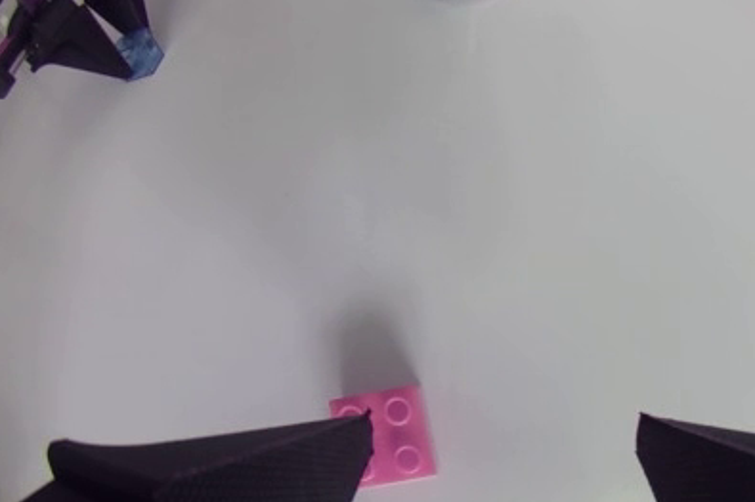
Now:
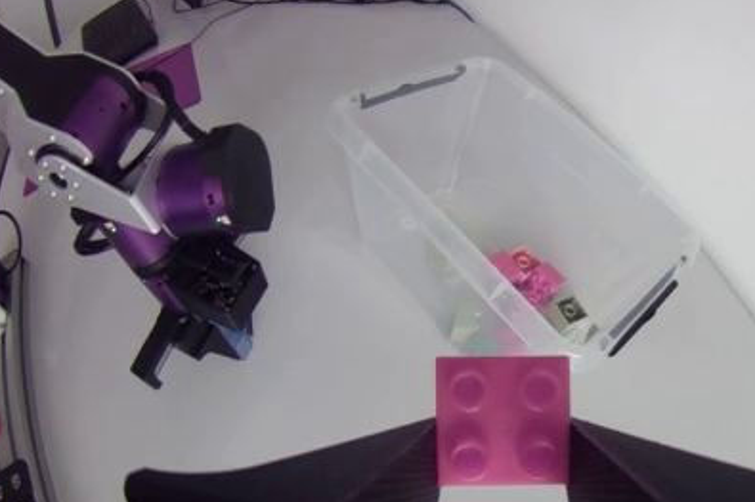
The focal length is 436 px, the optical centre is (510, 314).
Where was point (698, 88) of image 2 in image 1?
out of view
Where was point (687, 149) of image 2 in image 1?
out of view
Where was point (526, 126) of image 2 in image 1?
out of view
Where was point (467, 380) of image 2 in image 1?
moved
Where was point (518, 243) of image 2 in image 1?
out of view
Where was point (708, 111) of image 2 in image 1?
out of view
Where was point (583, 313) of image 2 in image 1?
out of view
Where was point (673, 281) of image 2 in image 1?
out of view
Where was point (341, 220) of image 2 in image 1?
out of view
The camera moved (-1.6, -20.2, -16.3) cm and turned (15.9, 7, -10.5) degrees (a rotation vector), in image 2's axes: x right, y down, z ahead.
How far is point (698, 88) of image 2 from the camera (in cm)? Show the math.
In image 1: out of view, so can't triangulate
Depth by eye ≈ 50.5 cm
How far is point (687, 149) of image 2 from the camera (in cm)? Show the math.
In image 1: out of view, so can't triangulate
Depth by eye ≈ 56.7 cm
